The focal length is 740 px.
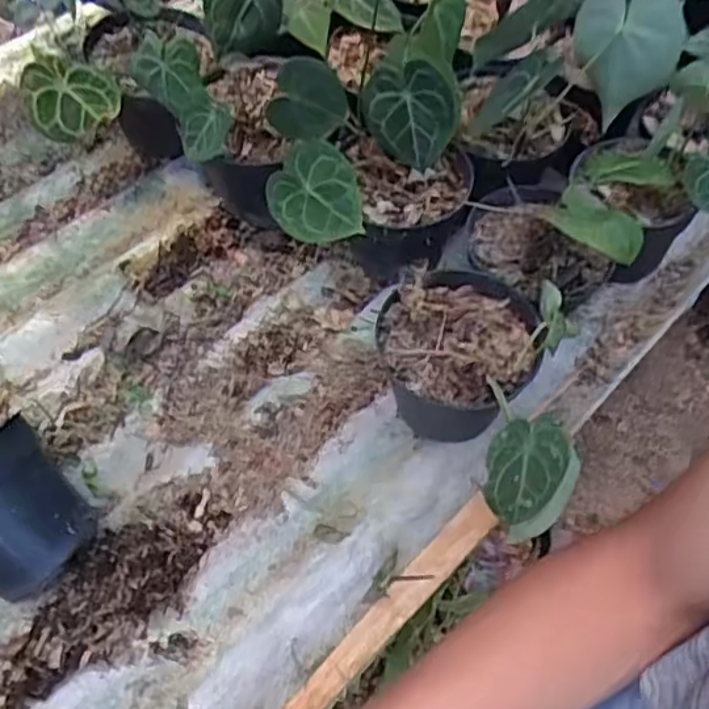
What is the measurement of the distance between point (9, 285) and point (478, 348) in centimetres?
47.0

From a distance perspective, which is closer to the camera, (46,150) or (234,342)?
(234,342)

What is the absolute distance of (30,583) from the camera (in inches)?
21.03

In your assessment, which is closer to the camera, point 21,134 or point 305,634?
point 305,634

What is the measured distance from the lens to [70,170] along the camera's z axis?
0.836m

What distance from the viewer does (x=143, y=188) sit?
2.700ft

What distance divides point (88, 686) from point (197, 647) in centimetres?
8.0

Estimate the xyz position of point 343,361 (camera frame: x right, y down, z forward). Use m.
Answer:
(-0.010, 0.007, 0.690)

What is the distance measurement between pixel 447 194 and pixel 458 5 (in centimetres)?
22.3

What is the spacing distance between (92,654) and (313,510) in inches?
7.68

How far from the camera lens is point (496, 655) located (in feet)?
1.273

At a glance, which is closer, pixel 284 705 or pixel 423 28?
pixel 284 705

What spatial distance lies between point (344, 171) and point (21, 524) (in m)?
0.378

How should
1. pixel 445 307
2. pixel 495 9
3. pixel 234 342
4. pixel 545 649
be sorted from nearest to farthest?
pixel 545 649 → pixel 445 307 → pixel 234 342 → pixel 495 9

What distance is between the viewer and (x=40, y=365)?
0.706 metres

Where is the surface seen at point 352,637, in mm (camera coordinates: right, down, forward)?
(-1, 215, 555)

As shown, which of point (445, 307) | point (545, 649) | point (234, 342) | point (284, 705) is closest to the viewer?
point (545, 649)

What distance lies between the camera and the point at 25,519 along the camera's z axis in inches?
20.63

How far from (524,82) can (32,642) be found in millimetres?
588

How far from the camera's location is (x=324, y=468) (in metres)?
0.626

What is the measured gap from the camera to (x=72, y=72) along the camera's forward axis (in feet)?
2.396

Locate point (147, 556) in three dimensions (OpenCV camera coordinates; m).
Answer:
(-0.162, 0.158, 0.578)

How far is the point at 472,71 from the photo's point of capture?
0.773 metres
